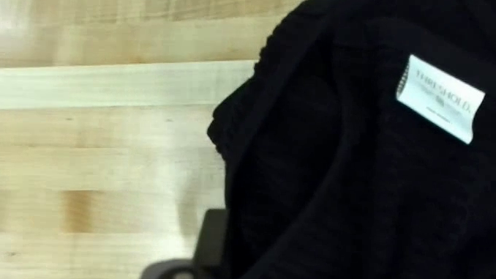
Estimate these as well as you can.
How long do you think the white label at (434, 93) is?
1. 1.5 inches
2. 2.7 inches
1.
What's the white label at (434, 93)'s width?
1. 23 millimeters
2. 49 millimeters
1.
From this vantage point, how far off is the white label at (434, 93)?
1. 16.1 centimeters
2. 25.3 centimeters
2.
